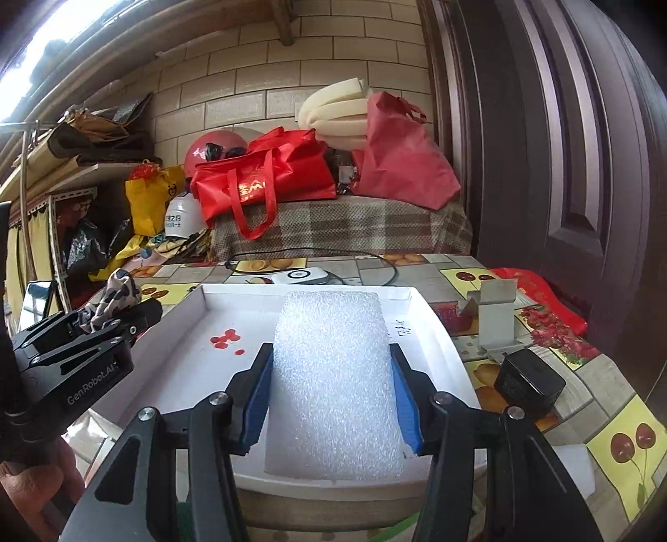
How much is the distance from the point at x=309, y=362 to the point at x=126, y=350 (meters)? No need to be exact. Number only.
0.09
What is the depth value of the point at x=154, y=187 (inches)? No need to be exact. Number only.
27
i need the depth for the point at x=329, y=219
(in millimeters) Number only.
655
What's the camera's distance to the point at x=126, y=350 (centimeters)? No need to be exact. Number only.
10
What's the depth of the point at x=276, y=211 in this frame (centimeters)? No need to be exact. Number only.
60
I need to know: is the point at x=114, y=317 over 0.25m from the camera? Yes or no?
no
